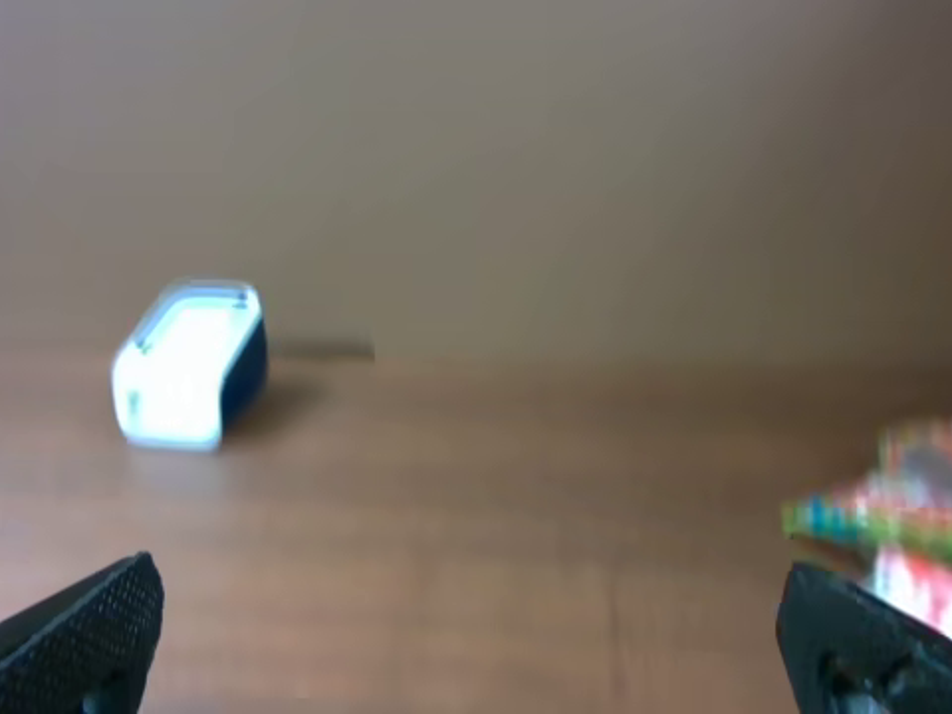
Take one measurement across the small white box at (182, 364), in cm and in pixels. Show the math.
Physical span ≈ 11.8 cm
Edge pixels: (114, 364), (266, 364)
Span in the image = 266 − 114 = 152 px
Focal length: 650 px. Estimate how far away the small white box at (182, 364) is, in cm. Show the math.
Distance = focal length × physical span / span in the image = 650 × 11.8 / 152 = 50.5 cm
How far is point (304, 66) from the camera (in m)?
0.548
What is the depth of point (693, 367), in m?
0.623
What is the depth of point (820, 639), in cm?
8.4
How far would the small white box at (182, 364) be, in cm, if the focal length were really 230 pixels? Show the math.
Distance = focal length × physical span / span in the image = 230 × 11.8 / 152 = 17.9 cm
